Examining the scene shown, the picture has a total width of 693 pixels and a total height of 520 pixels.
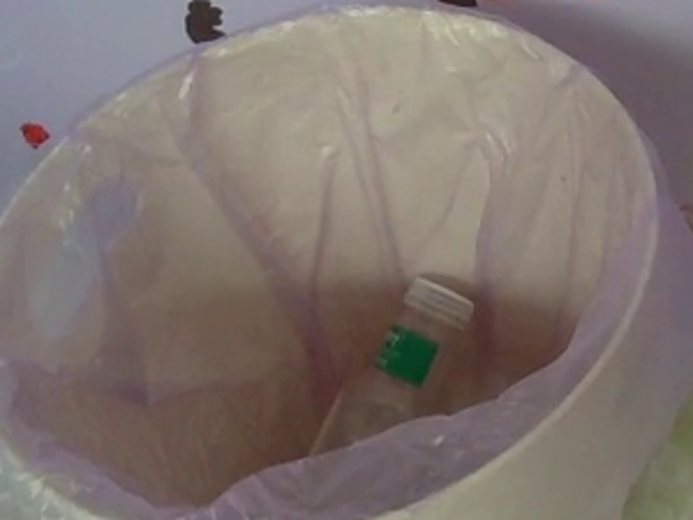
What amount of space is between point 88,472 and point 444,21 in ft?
0.797

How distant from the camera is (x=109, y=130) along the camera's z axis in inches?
16.35

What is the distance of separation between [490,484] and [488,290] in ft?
0.892

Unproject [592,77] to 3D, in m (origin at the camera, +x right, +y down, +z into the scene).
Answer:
(0.100, -0.074, 0.359)

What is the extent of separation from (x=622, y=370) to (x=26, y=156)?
2.085 ft

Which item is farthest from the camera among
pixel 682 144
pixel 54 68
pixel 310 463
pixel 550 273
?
pixel 54 68

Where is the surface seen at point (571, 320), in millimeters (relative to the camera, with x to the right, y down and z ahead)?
(121, 32, 471)

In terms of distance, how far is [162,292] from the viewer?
1.513 ft

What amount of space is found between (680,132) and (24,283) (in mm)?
349

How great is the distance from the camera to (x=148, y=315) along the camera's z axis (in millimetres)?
454

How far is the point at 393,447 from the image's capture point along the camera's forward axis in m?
0.276

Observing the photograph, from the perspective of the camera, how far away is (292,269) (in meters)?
0.522

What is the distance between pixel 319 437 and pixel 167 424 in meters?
0.096

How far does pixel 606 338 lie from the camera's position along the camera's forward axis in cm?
27.6

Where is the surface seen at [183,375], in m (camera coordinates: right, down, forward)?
(-0.082, 0.060, 0.482)

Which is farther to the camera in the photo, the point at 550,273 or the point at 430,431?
the point at 550,273

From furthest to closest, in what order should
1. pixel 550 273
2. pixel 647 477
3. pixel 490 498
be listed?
pixel 647 477 → pixel 550 273 → pixel 490 498

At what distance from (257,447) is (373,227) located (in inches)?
5.77

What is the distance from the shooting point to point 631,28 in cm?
46.5

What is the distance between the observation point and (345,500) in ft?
0.878

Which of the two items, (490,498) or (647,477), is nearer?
(490,498)

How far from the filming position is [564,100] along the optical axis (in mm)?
379
